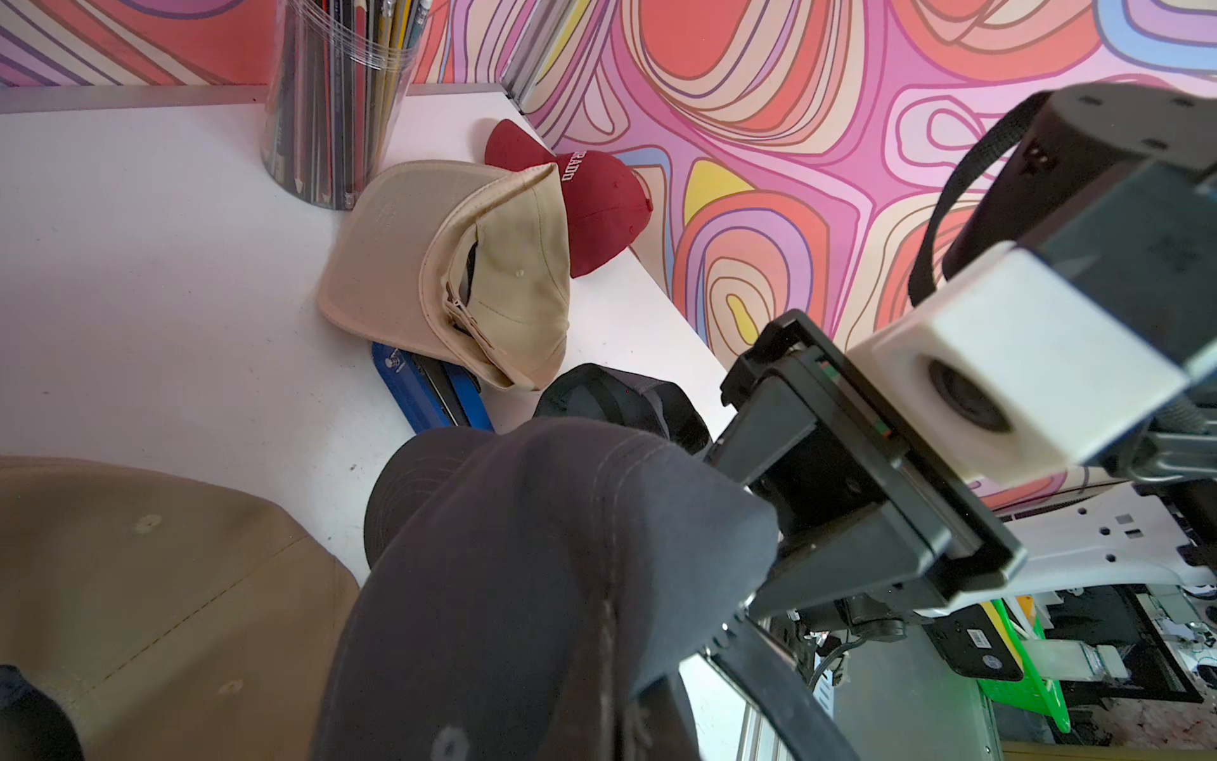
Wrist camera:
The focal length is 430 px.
<question>In screen terms, is the pencil tub at x=344, y=70 up or down from the beige cap at x=433, y=207?</question>
<answer>up</answer>
<question>If the robot picked up the strap at x=1003, y=136, would it need to carry it left or right to reach the beige cap at x=433, y=207?</question>
<answer>left</answer>
<question>If the robot picked up the strap at x=1003, y=136, which horizontal direction would it need to carry it to reach the pencil tub at x=344, y=70?</question>
<answer>left</answer>
<question>Is a finger opening of 20 inches too small for the beige cap at x=433, y=207?</question>
<answer>no</answer>
<question>With respect to the camera, is the strap at x=1003, y=136 moved farther or closer when it's brought to the pencil tub at x=344, y=70?</question>
<answer>farther</answer>
<question>Imagine the robot picked up the strap at x=1003, y=136 and placed it at the beige cap at x=433, y=207. Would it have moved the object closer to the camera or farther from the camera?</question>
<answer>farther</answer>
